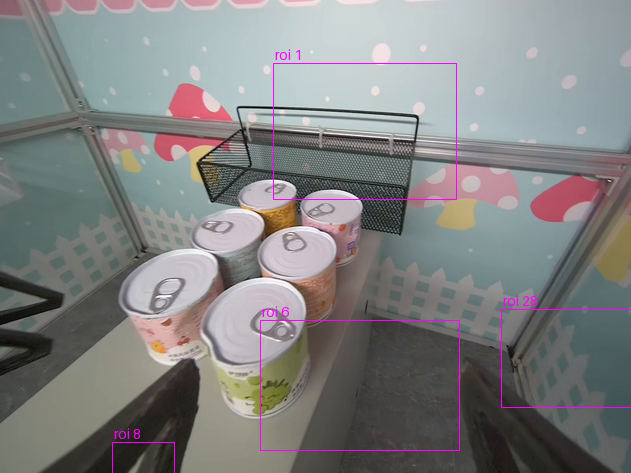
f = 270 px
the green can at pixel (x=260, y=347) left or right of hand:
left
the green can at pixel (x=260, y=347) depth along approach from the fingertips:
2.4 inches
